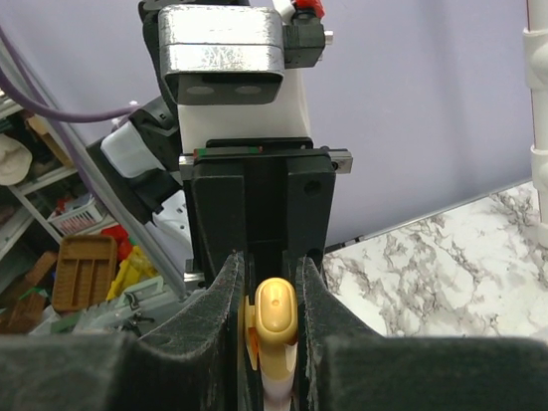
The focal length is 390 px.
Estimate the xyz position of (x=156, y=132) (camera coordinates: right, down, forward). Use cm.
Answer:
(-8.2, -5.1, 27.9)

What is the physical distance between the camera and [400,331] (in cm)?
55.1

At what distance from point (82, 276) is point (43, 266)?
25.0 cm

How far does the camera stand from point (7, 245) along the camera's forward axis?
7.230ft

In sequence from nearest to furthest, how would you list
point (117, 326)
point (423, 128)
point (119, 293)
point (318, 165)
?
1. point (318, 165)
2. point (423, 128)
3. point (117, 326)
4. point (119, 293)

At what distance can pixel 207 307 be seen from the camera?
0.317ft

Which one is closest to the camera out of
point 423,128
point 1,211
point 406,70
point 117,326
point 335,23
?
point 335,23

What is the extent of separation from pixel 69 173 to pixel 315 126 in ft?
6.274

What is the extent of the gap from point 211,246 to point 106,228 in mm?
2439

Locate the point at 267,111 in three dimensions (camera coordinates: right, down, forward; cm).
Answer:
(-0.3, -4.0, 17.1)

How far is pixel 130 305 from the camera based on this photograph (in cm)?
86.7

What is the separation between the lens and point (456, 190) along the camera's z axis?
0.753 m

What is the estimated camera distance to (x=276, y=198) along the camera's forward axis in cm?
18.0

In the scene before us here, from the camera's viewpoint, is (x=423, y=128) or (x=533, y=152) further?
(x=423, y=128)

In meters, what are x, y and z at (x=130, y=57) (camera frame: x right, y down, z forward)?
(-0.214, -0.222, 0.597)

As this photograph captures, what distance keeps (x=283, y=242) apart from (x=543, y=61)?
385 millimetres

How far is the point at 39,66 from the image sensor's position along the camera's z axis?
59.8 centimetres

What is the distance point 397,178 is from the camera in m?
0.737

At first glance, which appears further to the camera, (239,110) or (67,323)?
(67,323)

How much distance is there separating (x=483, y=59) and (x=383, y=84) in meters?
0.169

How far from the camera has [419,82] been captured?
2.106 ft

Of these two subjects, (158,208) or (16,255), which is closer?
(158,208)

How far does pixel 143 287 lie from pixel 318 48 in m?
0.873
